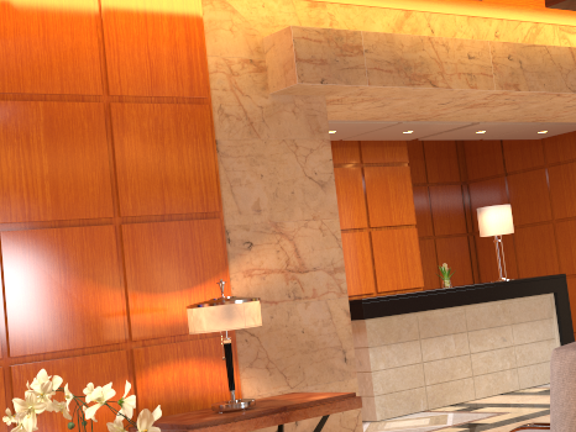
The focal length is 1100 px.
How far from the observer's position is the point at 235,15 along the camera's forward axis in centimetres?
792

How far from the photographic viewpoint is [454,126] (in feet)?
40.3

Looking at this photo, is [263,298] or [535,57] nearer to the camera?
[263,298]

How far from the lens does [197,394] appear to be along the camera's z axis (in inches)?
288

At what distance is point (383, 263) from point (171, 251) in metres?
6.47

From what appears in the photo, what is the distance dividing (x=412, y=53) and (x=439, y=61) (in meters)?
0.28

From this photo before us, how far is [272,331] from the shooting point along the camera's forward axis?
25.5 ft

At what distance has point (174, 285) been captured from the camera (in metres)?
7.32

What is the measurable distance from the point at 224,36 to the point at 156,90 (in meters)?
0.75

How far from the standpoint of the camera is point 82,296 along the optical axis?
273 inches

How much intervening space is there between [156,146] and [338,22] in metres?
1.98

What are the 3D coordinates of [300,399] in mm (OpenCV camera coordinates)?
(86, 1158, 6986)

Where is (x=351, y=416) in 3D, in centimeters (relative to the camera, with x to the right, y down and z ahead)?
(47, 147, 809)

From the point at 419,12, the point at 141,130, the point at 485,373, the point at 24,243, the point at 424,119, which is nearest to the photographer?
the point at 24,243

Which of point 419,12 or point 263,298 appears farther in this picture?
point 419,12

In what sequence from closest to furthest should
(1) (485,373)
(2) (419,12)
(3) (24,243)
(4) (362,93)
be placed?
1. (3) (24,243)
2. (4) (362,93)
3. (2) (419,12)
4. (1) (485,373)

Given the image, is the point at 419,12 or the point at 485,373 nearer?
the point at 419,12

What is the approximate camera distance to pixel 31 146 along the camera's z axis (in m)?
6.86

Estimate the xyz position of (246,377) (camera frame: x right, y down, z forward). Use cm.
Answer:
(-28, 111, 761)

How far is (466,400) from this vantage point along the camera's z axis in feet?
35.9

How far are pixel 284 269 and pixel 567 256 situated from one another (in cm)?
834

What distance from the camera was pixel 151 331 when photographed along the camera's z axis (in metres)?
7.18

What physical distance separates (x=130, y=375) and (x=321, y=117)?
2466 millimetres
